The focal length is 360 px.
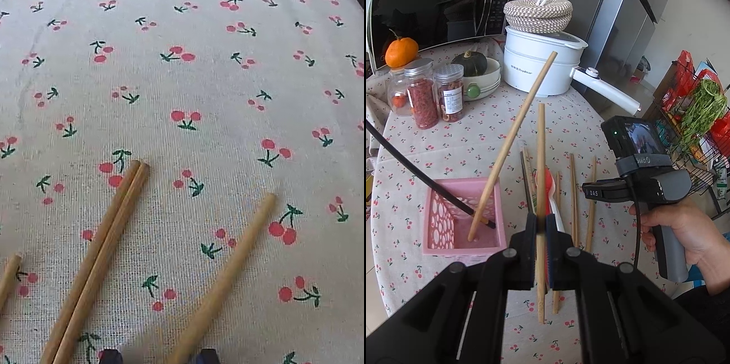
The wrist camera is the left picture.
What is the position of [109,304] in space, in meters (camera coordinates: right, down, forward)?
(-0.027, 0.044, 0.124)

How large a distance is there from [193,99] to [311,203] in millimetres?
73

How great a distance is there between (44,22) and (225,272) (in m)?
0.180

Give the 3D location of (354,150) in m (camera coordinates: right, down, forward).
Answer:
(0.086, -0.019, 0.167)

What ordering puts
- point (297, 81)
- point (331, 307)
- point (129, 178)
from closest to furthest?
1. point (331, 307)
2. point (129, 178)
3. point (297, 81)

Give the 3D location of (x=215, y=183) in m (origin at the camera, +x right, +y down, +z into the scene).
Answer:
(0.014, 0.001, 0.152)

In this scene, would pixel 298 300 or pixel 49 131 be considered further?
pixel 49 131

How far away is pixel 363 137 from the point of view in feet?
0.565

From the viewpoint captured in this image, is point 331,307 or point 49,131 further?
point 49,131

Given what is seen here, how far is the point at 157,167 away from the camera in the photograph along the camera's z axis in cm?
15.3

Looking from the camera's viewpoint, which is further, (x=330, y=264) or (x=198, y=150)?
(x=198, y=150)

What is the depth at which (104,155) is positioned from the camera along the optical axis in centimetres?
15.5

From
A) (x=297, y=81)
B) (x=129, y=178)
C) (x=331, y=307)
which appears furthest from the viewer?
(x=297, y=81)

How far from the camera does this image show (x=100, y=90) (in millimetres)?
173

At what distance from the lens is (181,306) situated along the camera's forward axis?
0.126 meters

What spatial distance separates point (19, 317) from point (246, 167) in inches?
4.41

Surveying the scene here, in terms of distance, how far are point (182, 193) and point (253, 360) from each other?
7.2cm

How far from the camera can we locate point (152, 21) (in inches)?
7.91

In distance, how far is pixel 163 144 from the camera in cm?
15.9

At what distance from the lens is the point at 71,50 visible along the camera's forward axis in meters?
0.186

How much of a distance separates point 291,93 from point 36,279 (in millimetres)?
151

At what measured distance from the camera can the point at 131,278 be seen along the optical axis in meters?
0.130

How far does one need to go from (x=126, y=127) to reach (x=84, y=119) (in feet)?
0.067
